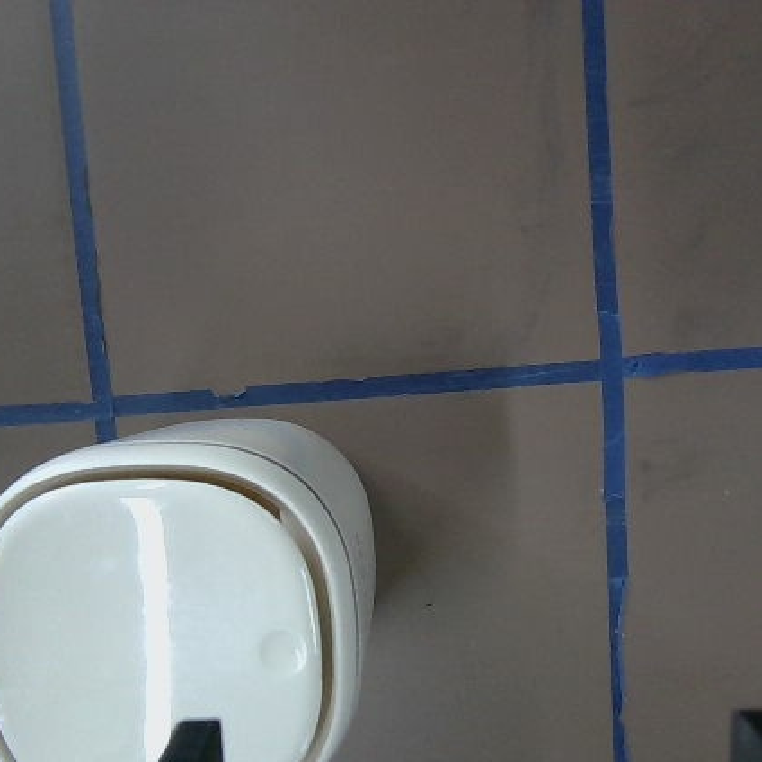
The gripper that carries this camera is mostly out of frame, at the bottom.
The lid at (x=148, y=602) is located 141 mm from the end effector's fingertips.
